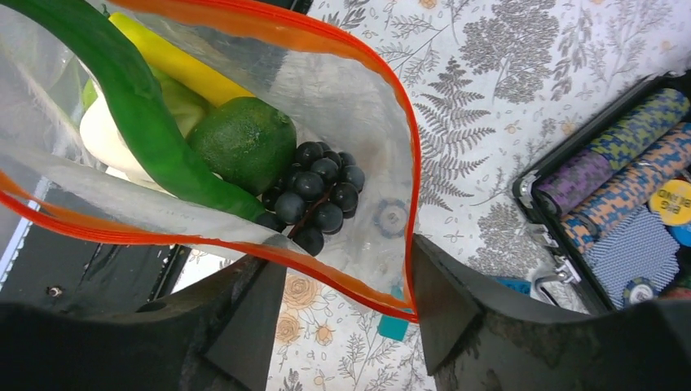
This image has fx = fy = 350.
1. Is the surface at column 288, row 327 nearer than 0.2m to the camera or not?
no
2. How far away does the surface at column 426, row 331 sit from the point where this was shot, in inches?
4.6in
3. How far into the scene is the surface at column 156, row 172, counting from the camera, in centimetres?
13.7cm
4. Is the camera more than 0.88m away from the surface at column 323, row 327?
no
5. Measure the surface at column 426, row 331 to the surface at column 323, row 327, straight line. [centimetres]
25.6cm
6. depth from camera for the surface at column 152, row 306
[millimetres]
77mm
